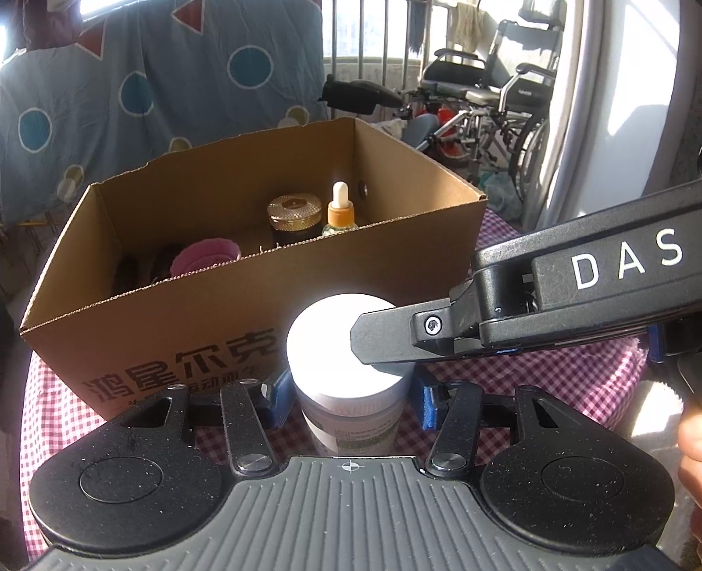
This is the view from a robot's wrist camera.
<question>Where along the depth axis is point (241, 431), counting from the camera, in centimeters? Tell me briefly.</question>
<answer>I'd estimate 7.3 cm.</answer>
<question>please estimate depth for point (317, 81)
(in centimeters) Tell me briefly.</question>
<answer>It's 129.2 cm away.</answer>
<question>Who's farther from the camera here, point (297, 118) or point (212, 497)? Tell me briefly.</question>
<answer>Point (297, 118) is the farther one.</answer>
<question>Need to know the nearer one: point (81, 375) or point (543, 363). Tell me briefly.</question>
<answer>I'd say point (81, 375).</answer>
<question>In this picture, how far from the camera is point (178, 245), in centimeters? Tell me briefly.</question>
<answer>Somewhere near 31.5 cm.</answer>
